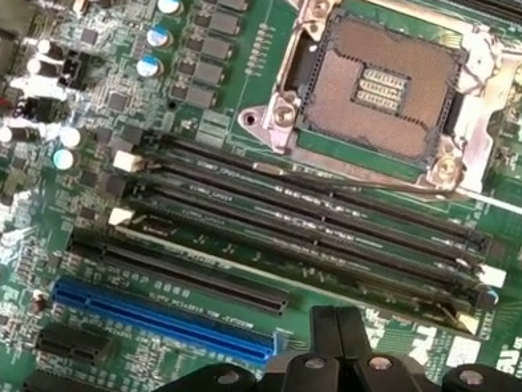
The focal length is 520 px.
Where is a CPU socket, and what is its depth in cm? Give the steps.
Position in the image: (384, 88)
Edges: (313, 66), (448, 111)
Apparent size = √((448 − 313)² + (111 − 66)²) = 142 px
Actual size ≈ 5.9 cm
Depth = focal length × actual size / apparent size = 520 × 5.9 / 142 = 21.6 cm
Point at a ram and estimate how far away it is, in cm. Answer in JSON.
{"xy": [298, 269], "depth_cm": 20.3}
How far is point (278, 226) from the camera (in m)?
0.213
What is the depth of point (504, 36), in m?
0.220
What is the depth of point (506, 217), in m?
0.219
